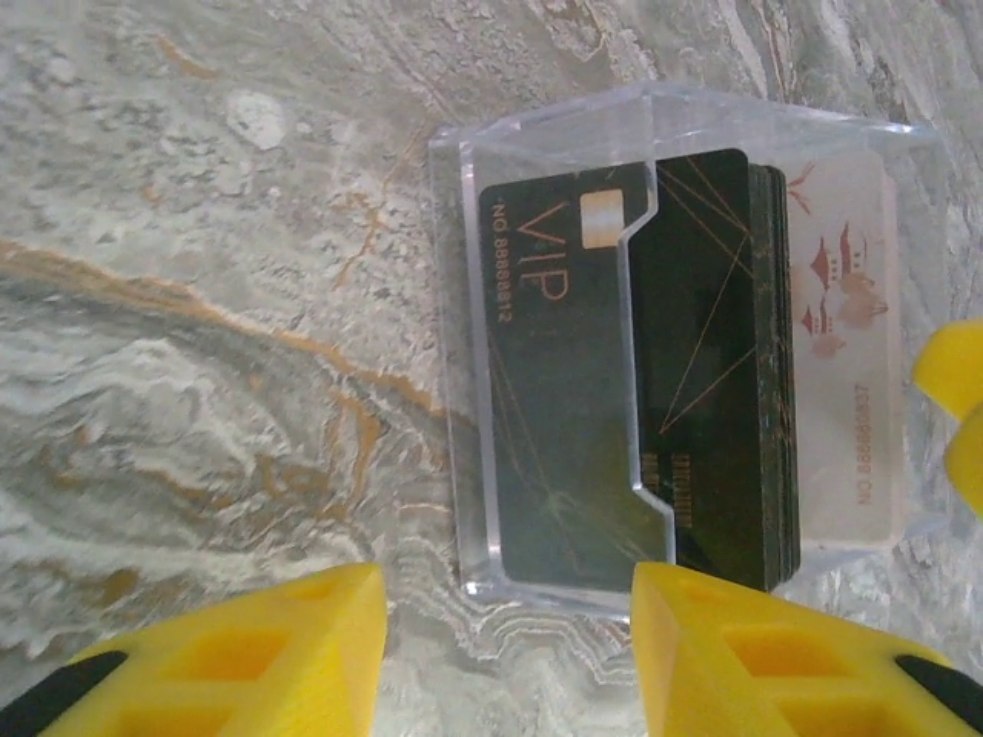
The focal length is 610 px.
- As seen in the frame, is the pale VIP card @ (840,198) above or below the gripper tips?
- The pale VIP card @ (840,198) appears above the gripper tips in the frame.
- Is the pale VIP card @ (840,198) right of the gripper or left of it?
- From what I can see, right.
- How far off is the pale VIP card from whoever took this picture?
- Depth: 131 millimeters.
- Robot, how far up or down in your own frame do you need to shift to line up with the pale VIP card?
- About 49 millimeters up.
